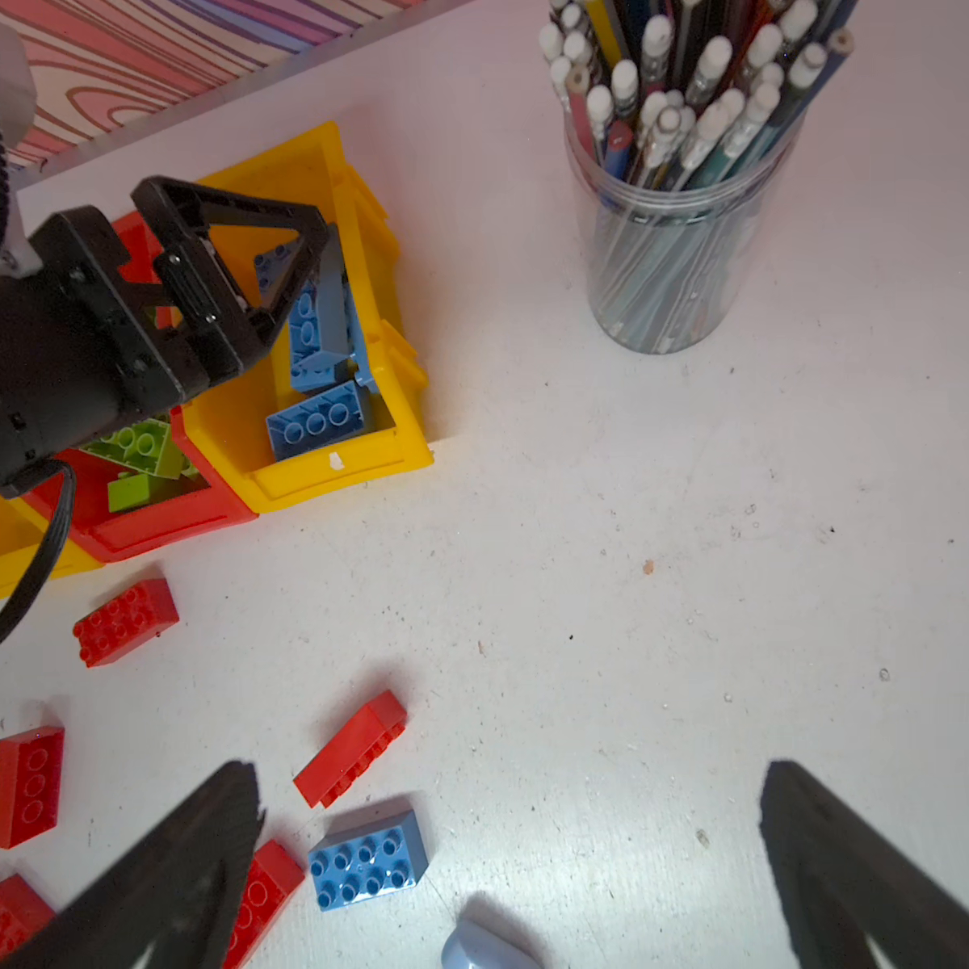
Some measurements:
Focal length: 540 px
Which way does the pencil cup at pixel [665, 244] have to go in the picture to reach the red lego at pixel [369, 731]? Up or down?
Down

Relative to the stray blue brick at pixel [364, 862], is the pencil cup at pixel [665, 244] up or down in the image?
Up

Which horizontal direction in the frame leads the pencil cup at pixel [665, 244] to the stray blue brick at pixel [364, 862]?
Left

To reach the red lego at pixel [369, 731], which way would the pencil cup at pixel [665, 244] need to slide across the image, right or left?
Left

